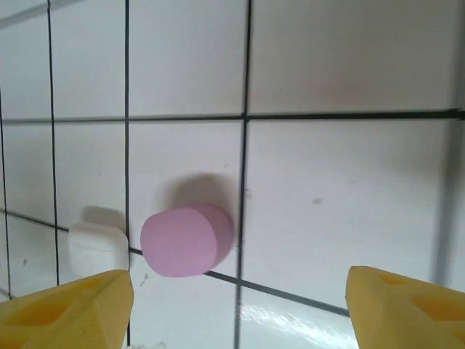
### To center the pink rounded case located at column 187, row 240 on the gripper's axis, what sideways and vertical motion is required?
Left by 1.1 in / down by 1.3 in.

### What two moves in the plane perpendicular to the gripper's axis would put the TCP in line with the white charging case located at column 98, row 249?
Left by 4.1 in / down by 2.9 in.

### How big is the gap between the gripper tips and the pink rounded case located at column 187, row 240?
Approx. 3.0 in.

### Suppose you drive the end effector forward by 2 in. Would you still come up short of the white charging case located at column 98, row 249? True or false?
True.

